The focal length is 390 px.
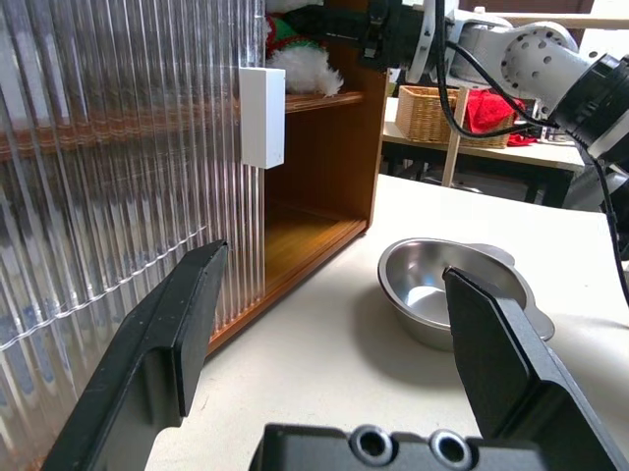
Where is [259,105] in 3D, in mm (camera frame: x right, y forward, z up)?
(-32, 228, 78)

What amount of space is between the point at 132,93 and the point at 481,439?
0.606 feet

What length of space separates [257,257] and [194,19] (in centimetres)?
16.1

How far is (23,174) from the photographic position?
0.146 meters

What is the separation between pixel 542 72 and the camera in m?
0.288

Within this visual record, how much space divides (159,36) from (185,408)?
169 millimetres

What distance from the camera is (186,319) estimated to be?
0.236 ft

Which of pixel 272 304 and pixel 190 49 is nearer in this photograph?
pixel 190 49

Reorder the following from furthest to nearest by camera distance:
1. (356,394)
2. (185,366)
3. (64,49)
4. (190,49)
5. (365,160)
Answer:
1. (365,160)
2. (356,394)
3. (190,49)
4. (64,49)
5. (185,366)

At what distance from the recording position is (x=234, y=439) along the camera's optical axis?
0.745 ft

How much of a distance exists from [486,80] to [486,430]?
307 mm

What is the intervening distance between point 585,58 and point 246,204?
0.869ft

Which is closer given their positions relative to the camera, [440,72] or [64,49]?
[64,49]

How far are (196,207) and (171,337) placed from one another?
0.554ft

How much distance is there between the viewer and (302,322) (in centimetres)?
32.5

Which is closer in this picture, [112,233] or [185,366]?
[185,366]

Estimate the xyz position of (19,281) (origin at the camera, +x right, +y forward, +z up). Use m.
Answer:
(-0.120, 0.155, -0.018)

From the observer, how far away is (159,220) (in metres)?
0.207

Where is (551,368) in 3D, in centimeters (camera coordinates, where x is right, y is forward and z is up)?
(4.3, 7.0, -2.4)

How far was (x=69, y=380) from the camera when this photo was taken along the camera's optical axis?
0.611 feet

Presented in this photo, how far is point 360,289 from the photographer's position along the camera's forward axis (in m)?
0.373

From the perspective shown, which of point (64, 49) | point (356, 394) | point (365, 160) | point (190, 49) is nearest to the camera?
point (64, 49)

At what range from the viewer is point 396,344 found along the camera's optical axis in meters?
0.304
